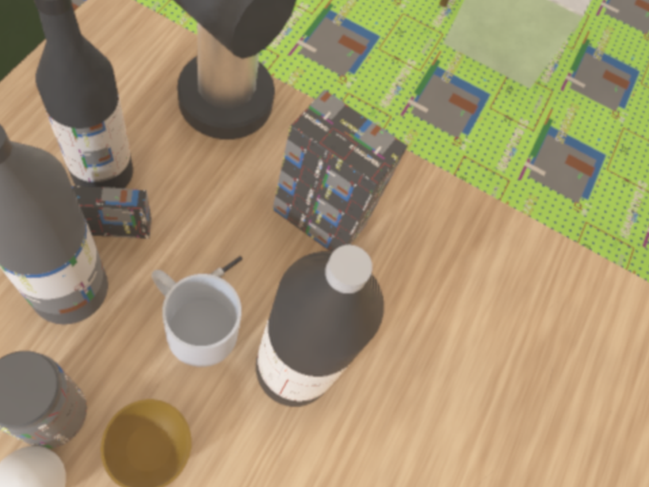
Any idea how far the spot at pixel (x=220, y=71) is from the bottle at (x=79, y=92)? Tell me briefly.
Just about 7.7 inches.

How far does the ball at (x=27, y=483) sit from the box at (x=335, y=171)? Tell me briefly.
Approximately 16.2 inches.

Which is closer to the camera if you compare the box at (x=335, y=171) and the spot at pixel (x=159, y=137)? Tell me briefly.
Closer: the box at (x=335, y=171)

